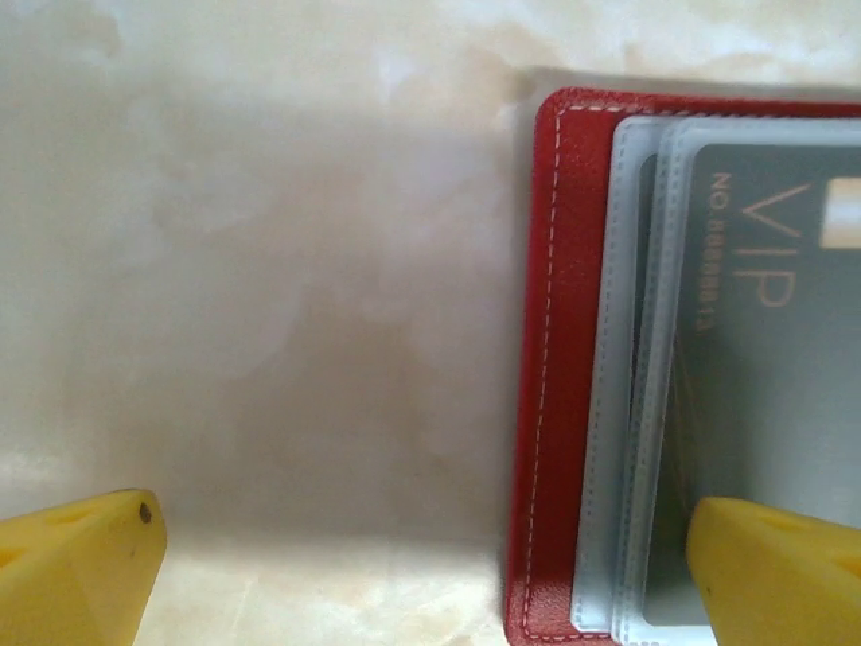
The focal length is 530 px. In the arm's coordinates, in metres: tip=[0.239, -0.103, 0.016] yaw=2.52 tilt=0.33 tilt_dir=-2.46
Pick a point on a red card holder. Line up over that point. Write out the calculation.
Red card holder: pixel (579, 120)
Where the gripper would land: (422, 501)
Gap right in the image ≈ 0.025 m
Gap up in the image ≈ 0.068 m
Image right, in the arm's axes = (cos(yaw), sin(yaw)) = (cos(2.52), sin(2.52)) = (-0.813, 0.582)
Image up, in the arm's axes = (-sin(yaw), cos(yaw)) = (-0.582, -0.813)
Move = gap right * image right + gap up * image up = 0.025 * (-0.813, 0.582) + 0.068 * (-0.582, -0.813) = (-0.060, -0.041) m
Goal = tip + move = (0.239, -0.103) + (-0.060, -0.041) = (0.179, -0.144) m
Length of the move = sqrt((-0.060)^2 + (-0.041)^2) = 0.073 m
Lined up to begin with (within 0.02 m)? 0.073 >= 0.02, so no
